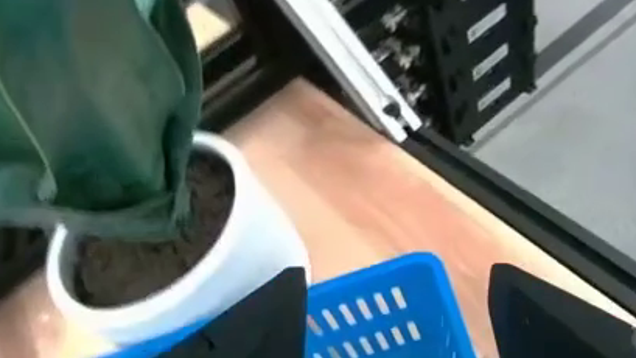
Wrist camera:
finger-to-white pot at 184,252 gap: 13.3 centimetres
